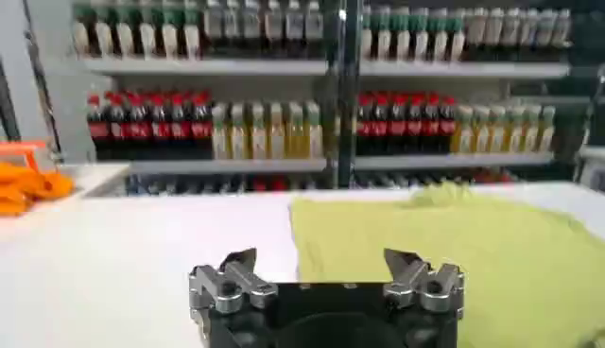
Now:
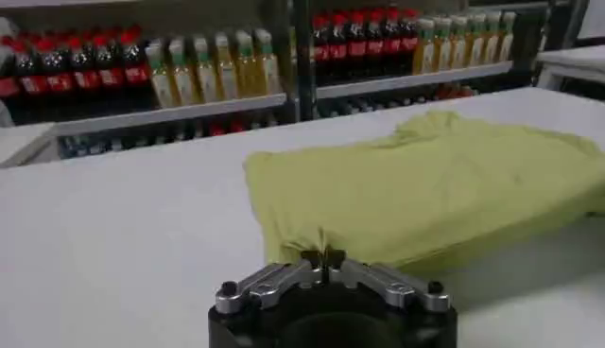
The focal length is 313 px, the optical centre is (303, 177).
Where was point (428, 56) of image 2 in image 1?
[465, 140]
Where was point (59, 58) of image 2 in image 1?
[143, 111]
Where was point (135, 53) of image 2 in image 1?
[202, 112]
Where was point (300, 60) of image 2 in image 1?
[343, 133]
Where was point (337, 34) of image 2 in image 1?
[379, 113]
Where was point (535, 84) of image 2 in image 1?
[578, 179]
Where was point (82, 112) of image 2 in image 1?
[150, 156]
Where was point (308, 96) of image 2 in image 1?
[347, 165]
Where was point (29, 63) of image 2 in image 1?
[121, 113]
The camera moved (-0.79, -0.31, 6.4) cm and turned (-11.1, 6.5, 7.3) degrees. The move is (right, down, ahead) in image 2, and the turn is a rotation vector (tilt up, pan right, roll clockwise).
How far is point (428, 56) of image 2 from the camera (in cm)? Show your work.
In image 1: (465, 140)
Lens distortion: small
With the camera's turn undone = (465, 140) rotated by (11.1, -6.5, -7.3) degrees = (419, 61)
Parallax in x = 419 - 428 = -9 px, too small to triangulate
Estimated depth ≈ 120.6 cm
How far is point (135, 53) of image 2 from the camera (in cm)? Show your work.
In image 1: (202, 112)
Lens distortion: small
With the camera's turn undone = (202, 112) rotated by (11.1, -6.5, -7.3) degrees = (141, 58)
Parallax in x = 141 - 135 = 6 px, too small to triangulate
Estimated depth ≈ 95.7 cm
